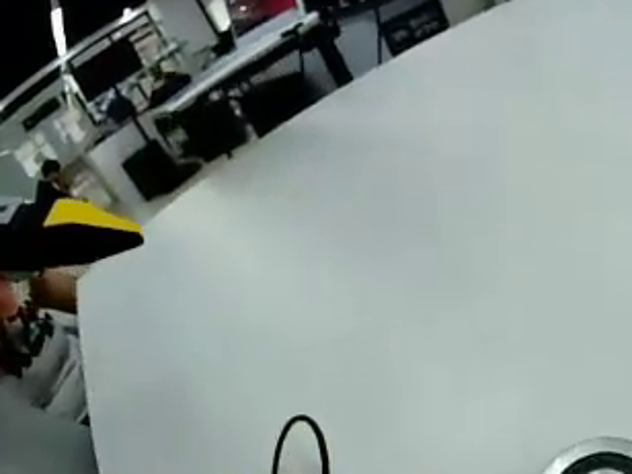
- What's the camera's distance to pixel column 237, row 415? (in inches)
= 7.5
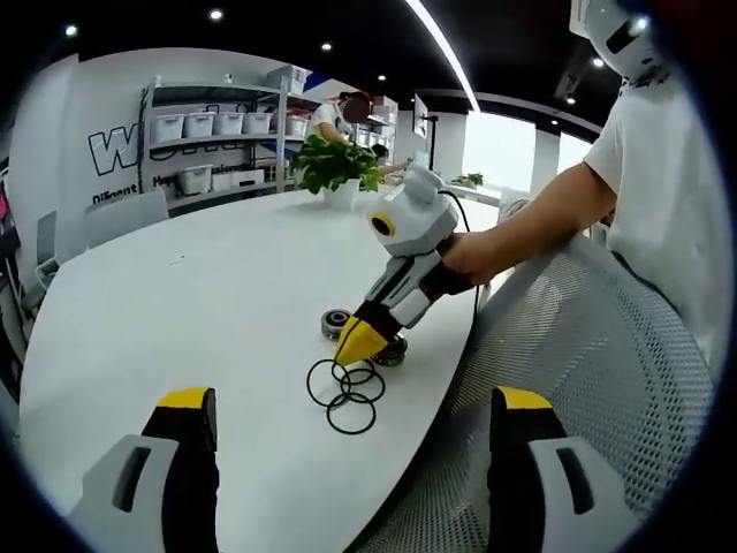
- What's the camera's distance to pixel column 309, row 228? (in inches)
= 27.1
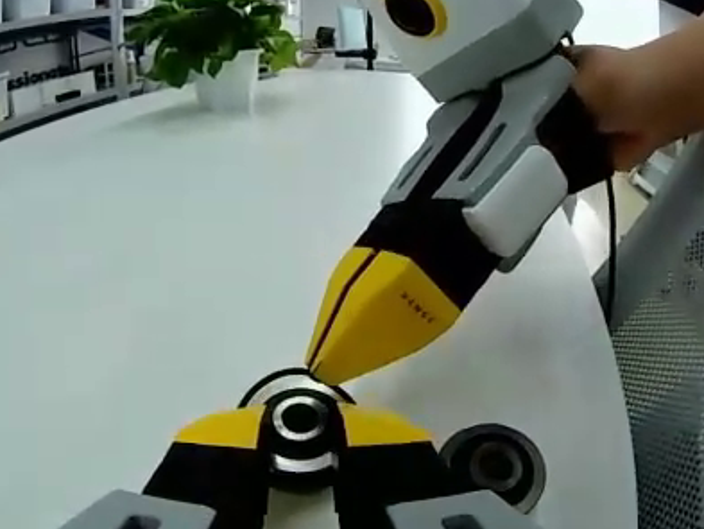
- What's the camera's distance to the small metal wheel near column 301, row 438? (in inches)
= 4.8
